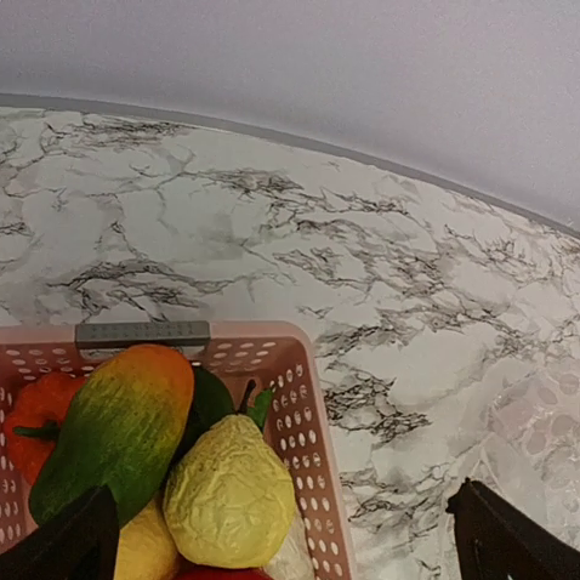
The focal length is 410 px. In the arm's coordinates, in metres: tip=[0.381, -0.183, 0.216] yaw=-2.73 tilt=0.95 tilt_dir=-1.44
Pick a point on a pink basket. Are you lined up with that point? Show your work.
Pink basket: at (269, 352)
Where the gripper would land if it went straight down: (210, 503)
Gap right in the picture: about 0.046 m
Gap up in the picture: about 0.101 m
Picture right, in the arm's axes = (cos(yaw), sin(yaw)) = (cos(-2.73), sin(-2.73)) = (-0.916, -0.400)
Picture up, in the arm's axes = (-sin(yaw), cos(yaw)) = (0.400, -0.916)
Move = gap right * picture right + gap up * picture up = 0.046 * (-0.916, -0.400) + 0.101 * (0.400, -0.916) = (-0.002, -0.111) m
Goal = tip + move = (0.381, -0.183) + (-0.002, -0.111) = (0.379, -0.294) m
Length of the move = sqrt((-0.002)^2 + (-0.111)^2) = 0.111 m
Lined up (within 0.02 m)? 0.111 >= 0.02, so no
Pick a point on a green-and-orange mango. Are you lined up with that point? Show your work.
Green-and-orange mango: at (124, 425)
Where the gripper would land if it went straight down: (210, 503)
Gap right in the picture: about -0.044 m
Gap up in the picture: about 0.034 m
Picture right, in the arm's axes = (cos(yaw), sin(yaw)) = (cos(-2.73), sin(-2.73)) = (-0.916, -0.400)
Picture up, in the arm's axes = (-sin(yaw), cos(yaw)) = (0.400, -0.916)
Move = gap right * picture right + gap up * picture up = -0.044 * (-0.916, -0.400) + 0.034 * (0.400, -0.916) = (0.054, -0.014) m
Goal = tip + move = (0.381, -0.183) + (0.054, -0.014) = (0.435, -0.197) m
Length of the move = sqrt(0.054^2 + (-0.014)^2) = 0.056 m
Lined up (within 0.02 m)? 0.056 >= 0.02, so no
